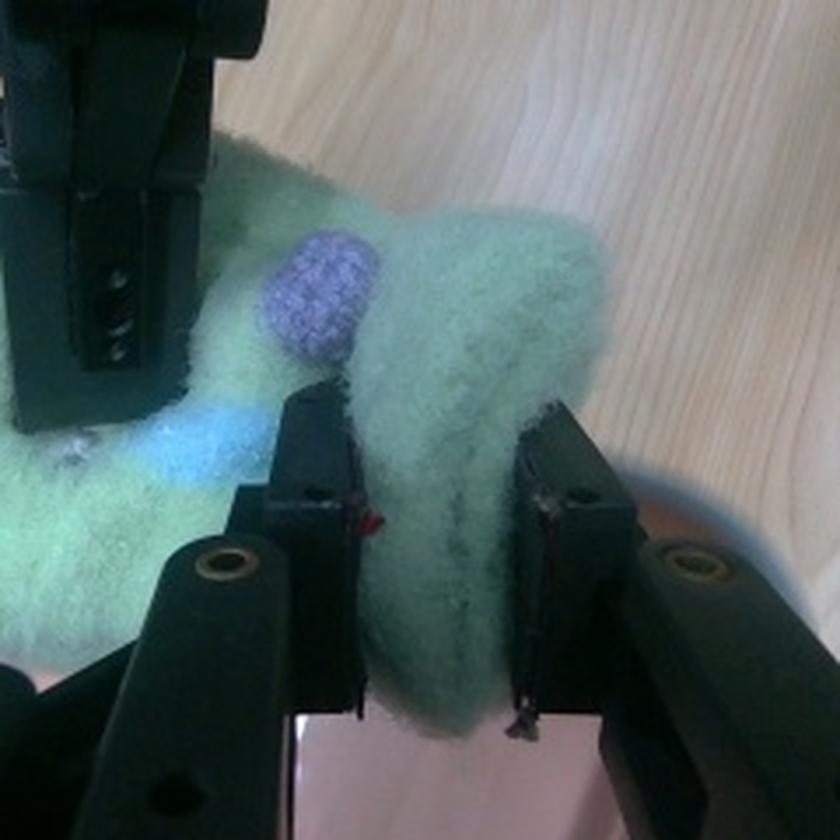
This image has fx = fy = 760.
Edge to edge, the purple pom-pom spans 0.5 inches.
